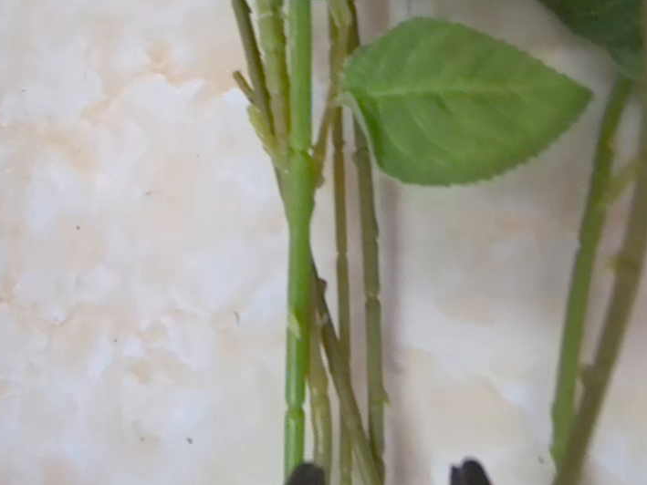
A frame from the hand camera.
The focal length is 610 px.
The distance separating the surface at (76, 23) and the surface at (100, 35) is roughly 1.2 cm.
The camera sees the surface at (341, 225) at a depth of 16.4 cm.
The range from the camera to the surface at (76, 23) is 21.4 cm.
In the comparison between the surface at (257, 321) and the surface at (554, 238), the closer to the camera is the surface at (554, 238).
